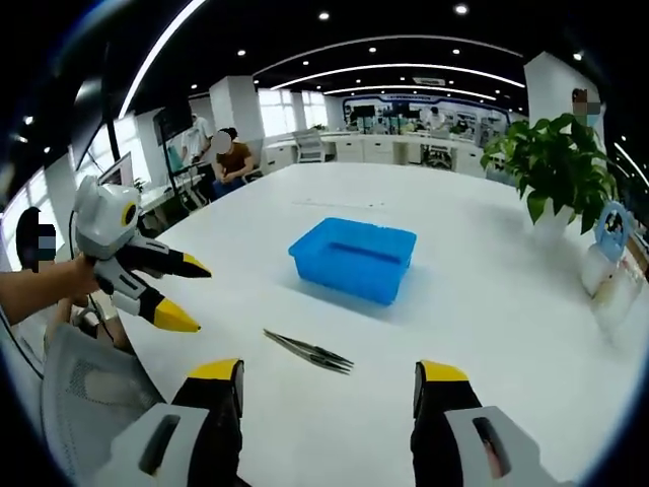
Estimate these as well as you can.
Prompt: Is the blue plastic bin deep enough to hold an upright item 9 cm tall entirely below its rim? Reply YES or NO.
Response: NO.

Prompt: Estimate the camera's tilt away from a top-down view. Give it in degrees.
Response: 58 degrees.

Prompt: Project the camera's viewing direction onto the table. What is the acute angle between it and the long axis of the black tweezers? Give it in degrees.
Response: 55 degrees.

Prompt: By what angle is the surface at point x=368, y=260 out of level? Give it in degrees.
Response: 3 degrees.

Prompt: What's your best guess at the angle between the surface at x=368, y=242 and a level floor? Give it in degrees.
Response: 79 degrees.

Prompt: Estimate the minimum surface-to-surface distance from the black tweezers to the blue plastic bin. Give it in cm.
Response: 9 cm.

